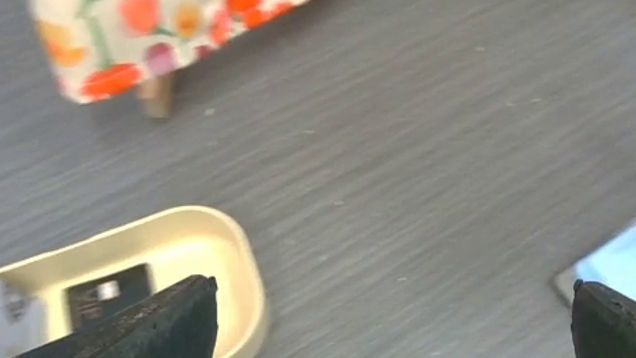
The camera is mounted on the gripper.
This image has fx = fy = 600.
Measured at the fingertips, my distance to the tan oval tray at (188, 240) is 28cm.
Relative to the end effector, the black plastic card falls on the left.
